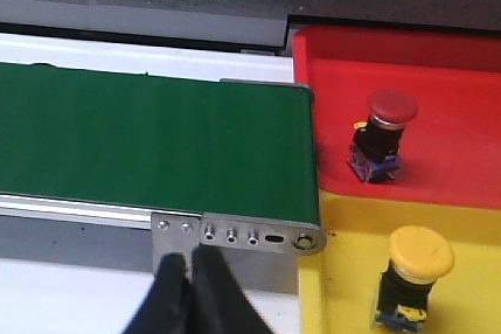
Input: Determine whether the red button at [392, 105] is narrower than 2 in. (yes/no)
Output: Yes
Input: Determine whether the yellow button at [421, 252] is narrower than 0.7 in. (yes/no)
Output: No
